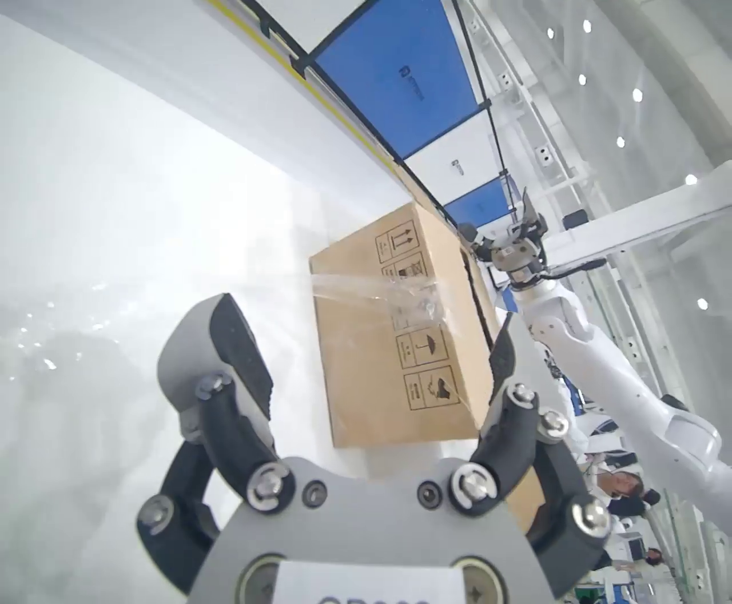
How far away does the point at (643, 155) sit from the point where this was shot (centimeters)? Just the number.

475

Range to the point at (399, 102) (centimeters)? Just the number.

240

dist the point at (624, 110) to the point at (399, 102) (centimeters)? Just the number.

543

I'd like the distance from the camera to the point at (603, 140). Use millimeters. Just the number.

5276

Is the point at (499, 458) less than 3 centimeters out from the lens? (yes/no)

no

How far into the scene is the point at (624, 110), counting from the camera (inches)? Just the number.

185

